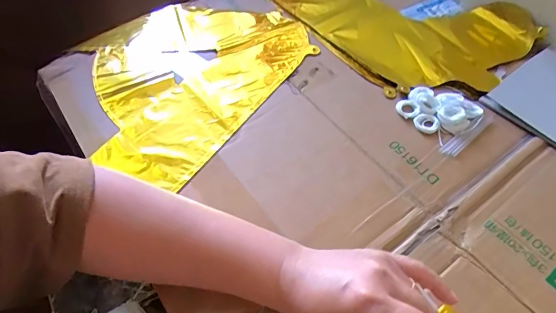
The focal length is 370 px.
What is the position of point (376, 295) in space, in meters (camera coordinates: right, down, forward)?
(0.060, 0.085, 0.228)

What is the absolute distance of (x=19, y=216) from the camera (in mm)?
235

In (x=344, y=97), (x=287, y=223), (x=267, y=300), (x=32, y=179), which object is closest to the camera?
(x=32, y=179)

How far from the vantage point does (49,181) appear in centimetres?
25.9

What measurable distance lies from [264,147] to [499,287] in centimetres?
25.9

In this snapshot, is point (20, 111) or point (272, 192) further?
point (20, 111)

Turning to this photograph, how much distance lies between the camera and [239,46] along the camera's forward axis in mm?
522

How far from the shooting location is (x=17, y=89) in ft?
1.67

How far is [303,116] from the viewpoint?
1.438 feet

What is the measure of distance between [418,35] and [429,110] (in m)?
0.17

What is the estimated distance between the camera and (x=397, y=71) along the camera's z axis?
521mm

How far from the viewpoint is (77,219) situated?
253mm

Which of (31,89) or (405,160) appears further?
(31,89)

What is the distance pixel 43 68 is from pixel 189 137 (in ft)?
0.84

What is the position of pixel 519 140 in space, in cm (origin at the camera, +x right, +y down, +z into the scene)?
(27.7, -1.8, 42.8)

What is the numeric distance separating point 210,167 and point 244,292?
0.16 meters

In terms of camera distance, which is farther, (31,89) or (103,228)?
(31,89)

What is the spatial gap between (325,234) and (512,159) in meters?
0.23

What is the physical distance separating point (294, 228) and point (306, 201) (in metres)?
0.03

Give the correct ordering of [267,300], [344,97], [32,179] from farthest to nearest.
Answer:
[344,97], [267,300], [32,179]

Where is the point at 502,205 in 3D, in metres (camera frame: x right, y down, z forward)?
(0.225, 0.049, 0.374)

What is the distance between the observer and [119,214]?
0.26 m

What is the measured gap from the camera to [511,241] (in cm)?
34.9
